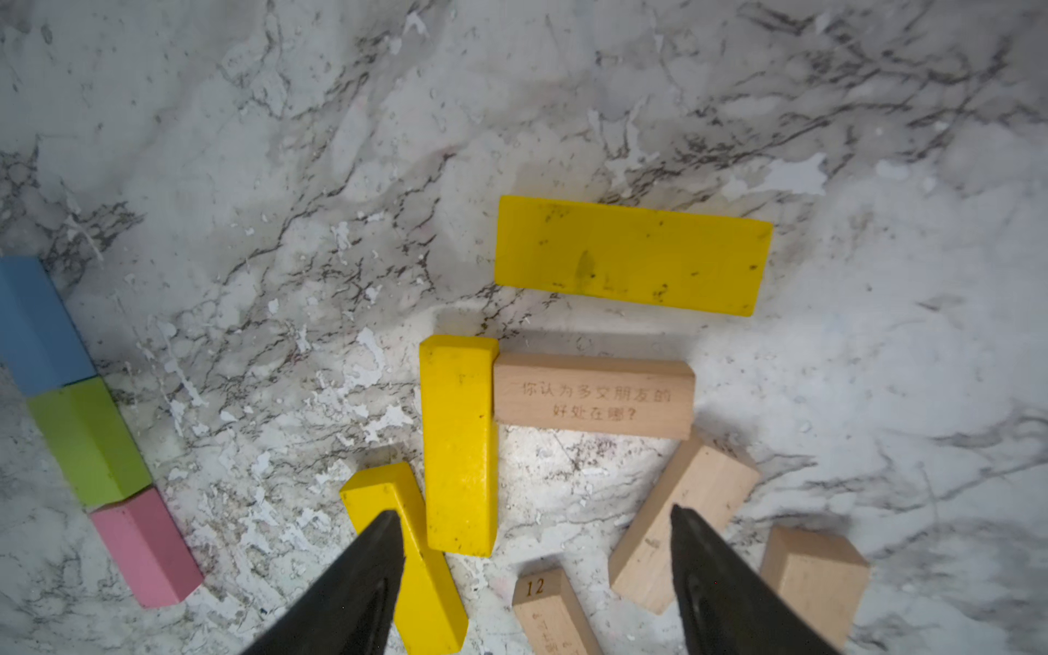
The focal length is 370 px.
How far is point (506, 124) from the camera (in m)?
0.14
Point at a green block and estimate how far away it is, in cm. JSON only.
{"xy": [96, 451], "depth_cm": 18.6}
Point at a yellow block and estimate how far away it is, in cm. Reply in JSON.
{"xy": [620, 253], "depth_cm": 12.6}
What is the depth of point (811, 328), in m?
0.14
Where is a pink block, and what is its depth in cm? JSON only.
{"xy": [136, 528], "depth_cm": 19.3}
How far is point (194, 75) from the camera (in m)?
0.15
